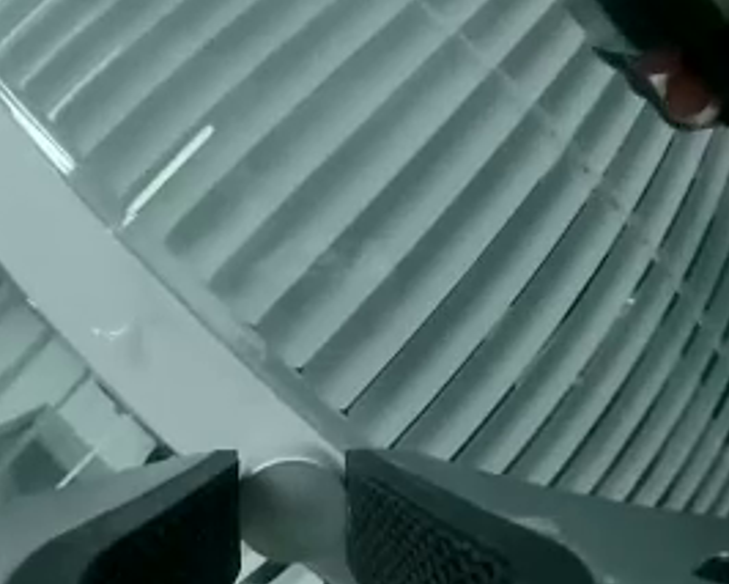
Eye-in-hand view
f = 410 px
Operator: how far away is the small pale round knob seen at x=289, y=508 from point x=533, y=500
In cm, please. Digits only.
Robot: 6.9
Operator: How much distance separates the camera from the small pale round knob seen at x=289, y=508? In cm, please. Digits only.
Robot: 11.5
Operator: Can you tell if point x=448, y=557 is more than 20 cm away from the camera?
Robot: No.
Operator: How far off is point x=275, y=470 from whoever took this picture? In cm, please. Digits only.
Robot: 11.4
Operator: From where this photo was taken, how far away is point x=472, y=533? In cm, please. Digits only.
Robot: 7.3
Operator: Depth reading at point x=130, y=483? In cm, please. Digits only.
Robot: 7.8
